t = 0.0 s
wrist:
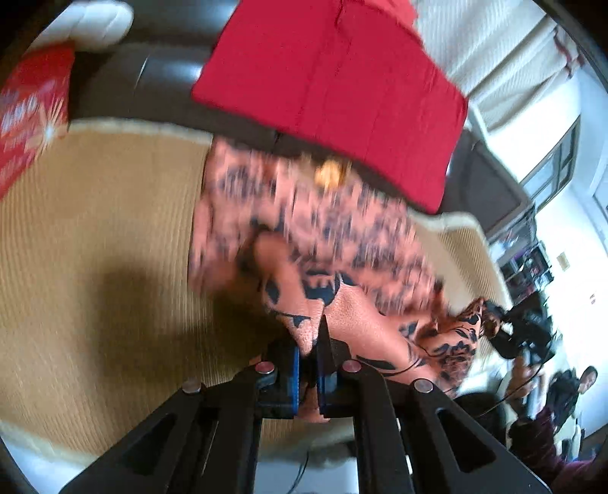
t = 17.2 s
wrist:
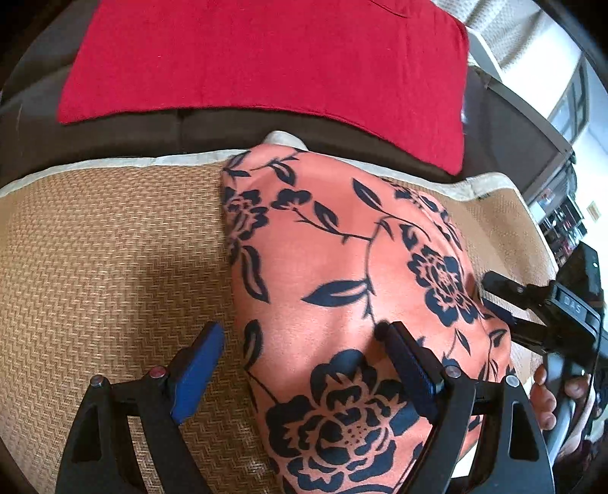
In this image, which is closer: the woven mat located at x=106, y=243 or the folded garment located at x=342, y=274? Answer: the folded garment
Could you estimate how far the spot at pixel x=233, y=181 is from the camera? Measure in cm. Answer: 20.3 cm
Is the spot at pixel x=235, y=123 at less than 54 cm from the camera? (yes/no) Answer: yes
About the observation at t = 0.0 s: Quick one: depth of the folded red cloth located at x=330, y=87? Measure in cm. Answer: 46.7 cm
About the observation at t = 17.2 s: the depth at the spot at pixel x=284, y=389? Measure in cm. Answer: 11.8 cm
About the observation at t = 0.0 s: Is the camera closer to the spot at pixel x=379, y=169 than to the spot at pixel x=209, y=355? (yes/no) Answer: no
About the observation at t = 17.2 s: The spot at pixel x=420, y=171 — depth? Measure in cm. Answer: 51.3 cm
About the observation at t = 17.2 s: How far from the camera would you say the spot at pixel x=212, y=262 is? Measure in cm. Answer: 21.4 cm
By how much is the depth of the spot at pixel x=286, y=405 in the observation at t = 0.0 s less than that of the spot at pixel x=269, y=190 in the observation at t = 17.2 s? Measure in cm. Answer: 12.2 cm
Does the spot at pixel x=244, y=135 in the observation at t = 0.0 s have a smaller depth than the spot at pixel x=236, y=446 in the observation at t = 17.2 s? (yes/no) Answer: no
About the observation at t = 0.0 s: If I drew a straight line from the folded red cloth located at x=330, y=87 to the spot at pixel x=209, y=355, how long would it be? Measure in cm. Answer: 60.8 cm
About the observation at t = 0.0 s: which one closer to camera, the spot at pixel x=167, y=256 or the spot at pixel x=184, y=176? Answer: the spot at pixel x=167, y=256
